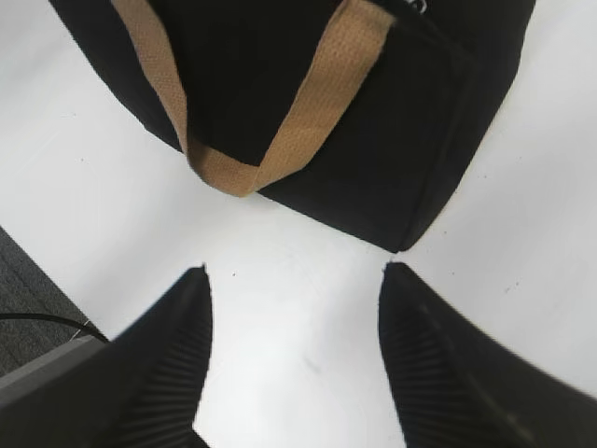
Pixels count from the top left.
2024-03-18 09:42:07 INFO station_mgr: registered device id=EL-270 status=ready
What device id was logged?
EL-270
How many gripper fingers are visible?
There are two gripper fingers visible.
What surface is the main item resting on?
A plain white surface
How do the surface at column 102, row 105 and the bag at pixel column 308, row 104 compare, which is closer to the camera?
The bag at pixel column 308, row 104 sits closer.
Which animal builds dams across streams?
The beaver
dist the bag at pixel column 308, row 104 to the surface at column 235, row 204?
It's about 16.2 centimeters.
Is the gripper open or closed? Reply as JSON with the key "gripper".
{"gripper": "open"}
